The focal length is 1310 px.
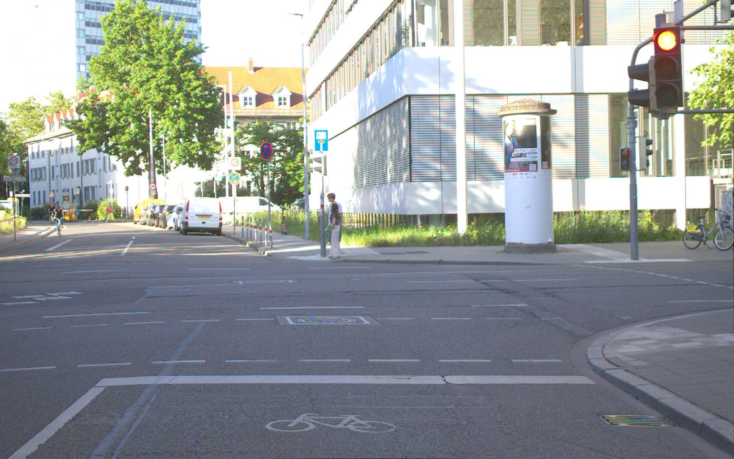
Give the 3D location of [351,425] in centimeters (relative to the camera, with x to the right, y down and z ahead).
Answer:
(-9, 140, 921)

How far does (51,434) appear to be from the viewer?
350 inches

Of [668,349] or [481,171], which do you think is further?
[481,171]

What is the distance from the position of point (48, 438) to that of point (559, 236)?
2855 centimetres

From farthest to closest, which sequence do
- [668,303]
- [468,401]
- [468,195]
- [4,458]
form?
[468,195]
[668,303]
[468,401]
[4,458]

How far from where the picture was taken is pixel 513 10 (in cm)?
5218

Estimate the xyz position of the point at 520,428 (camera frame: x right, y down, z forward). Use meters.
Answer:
(1.09, 1.42, 9.21)

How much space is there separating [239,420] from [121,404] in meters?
1.20

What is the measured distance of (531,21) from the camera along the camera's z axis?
47.5m

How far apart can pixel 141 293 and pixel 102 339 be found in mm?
7445

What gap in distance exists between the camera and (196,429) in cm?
897

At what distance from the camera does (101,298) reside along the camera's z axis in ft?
70.2

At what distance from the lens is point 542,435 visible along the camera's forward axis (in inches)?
359

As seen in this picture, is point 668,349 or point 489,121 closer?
point 668,349

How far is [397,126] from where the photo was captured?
53344mm

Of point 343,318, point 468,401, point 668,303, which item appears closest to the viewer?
point 468,401

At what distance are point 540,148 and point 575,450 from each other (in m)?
28.0

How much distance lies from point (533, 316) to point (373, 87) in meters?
43.3

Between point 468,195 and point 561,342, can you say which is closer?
point 561,342

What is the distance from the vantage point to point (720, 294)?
20.5m

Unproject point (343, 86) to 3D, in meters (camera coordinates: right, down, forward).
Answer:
(-1.22, -8.06, 76.85)

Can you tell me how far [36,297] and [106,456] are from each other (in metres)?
14.5

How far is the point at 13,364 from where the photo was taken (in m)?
13.1
